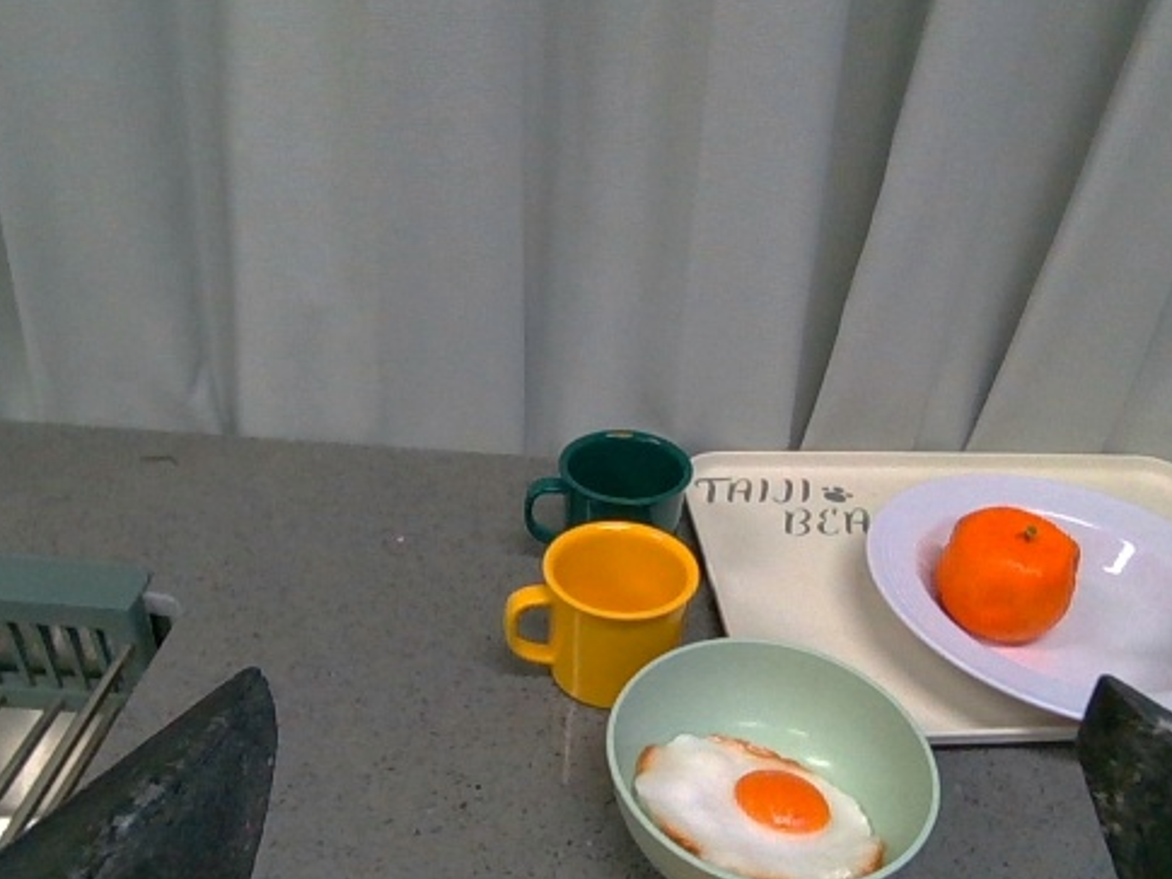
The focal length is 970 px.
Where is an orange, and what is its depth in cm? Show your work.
Location: (1008, 563)
Edge pixels: (976, 636), (1037, 515)
Size in pixels = √((1037 − 976)² + (636 − 515)²) = 136 px
Real size ≈ 7.5 cm
Depth = focal length × real size ÷ size in pixels = 970 × 7.5 ÷ 136 = 53.5 cm
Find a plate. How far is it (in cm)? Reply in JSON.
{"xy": [1153, 585], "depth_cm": 59.8}
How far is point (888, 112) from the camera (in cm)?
56.8
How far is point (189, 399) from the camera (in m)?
0.691
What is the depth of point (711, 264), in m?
0.609
